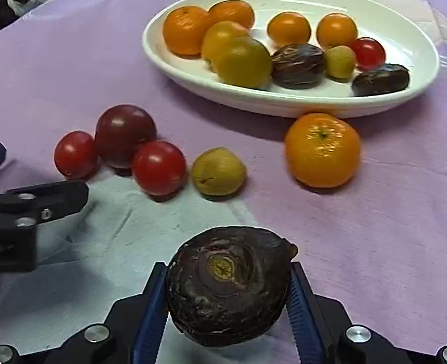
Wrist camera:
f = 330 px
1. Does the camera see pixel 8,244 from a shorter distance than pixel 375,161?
Yes
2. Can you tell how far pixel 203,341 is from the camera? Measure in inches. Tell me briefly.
Looking through the camera, pixel 203,341 is about 4.1 inches away.
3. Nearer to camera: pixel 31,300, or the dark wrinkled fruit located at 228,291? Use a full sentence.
For pixel 31,300 versus the dark wrinkled fruit located at 228,291, closer to the camera is the dark wrinkled fruit located at 228,291.
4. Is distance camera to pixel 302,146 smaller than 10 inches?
Yes
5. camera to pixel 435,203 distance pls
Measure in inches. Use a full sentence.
From the viewpoint of this photo, pixel 435,203 is 6.6 inches away.
